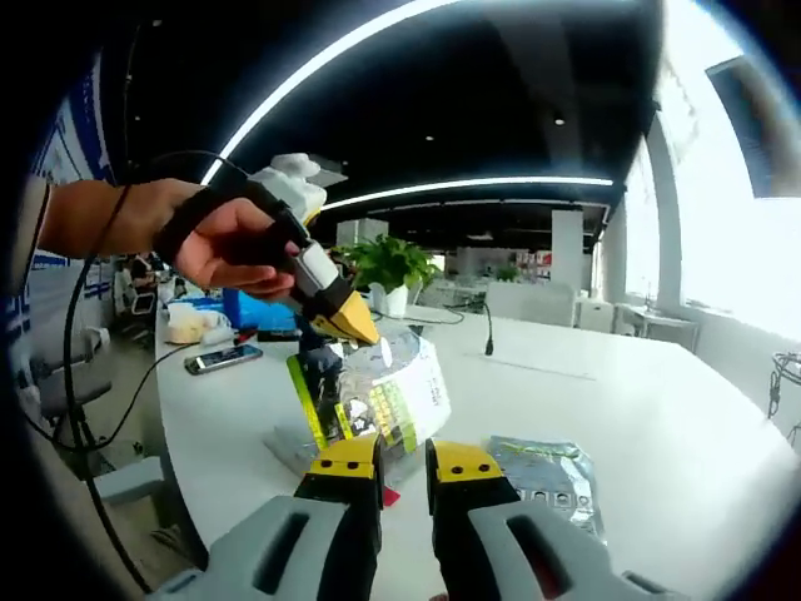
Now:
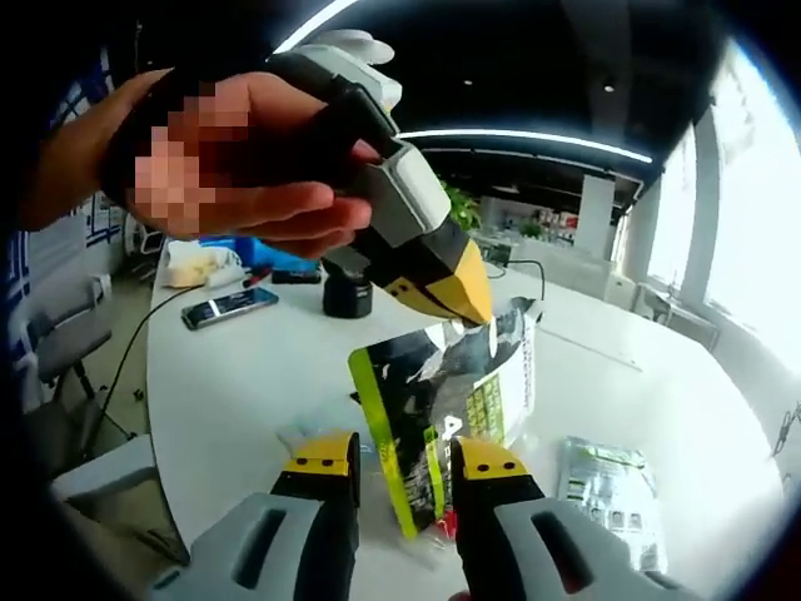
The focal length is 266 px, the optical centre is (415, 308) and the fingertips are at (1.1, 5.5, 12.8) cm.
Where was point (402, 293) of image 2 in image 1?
[322, 324]
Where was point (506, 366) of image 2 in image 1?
[402, 372]
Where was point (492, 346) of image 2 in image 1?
[386, 358]
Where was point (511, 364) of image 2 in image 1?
[408, 372]
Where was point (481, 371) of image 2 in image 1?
[378, 374]
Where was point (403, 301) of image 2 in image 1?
[324, 329]
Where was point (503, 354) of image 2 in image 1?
[398, 365]
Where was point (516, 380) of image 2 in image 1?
[422, 383]
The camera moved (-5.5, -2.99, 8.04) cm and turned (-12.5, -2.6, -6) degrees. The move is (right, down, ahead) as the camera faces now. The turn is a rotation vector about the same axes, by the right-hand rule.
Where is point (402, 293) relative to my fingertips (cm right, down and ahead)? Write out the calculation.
Same point in image 1: (322, 324)
Lens distortion: too large to triangulate
Depth ≈ 13.4 cm
Right of the camera = (x − centre x) × depth ÷ focal length = (402 − 415) × 13.4 ÷ 266 = -0.7 cm
Down from the camera = (y − centre y) × depth ÷ focal length = (293 − 308) × 13.4 ÷ 266 = -0.8 cm
From the fingertips = (right, down, depth) − fingertips = (-0.7, -0.8, 13.4) − (1.1, 5.5, 12.8) = (-1.8, -6.3, 0.6) cm
Between the fingers? no
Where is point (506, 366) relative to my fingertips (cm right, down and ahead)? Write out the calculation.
Same point in image 1: (402, 372)
Lens distortion: small
With the camera's turn undone = (402, 372) rotated by (12.5, 2.6, 6) degrees = (411, 312)
Shift in x = 411 − 506 = -95 px
Pixels from centre = 411 − 415 = -4 px
Depth = (focal length × move right − pixels from centre × move ahead) ÷ shift = (266 × (-5.5) − (-4) × 8.04) ÷ (-95) = (-1463 − (-32.16)) ÷ (-95) = -1430.84 ÷ (-95) = 15.1 cm
Right of the camera ≈ 5.5 cm
Down from the camera ≈ 3.5 cm
From the fingertips = (right, down, depth) − fingertips = (5.5, 3.5, 15.1) − (1.1, 5.5, 12.8) = (4.4, -2.0, 2.3) cm
Between the fingers? no
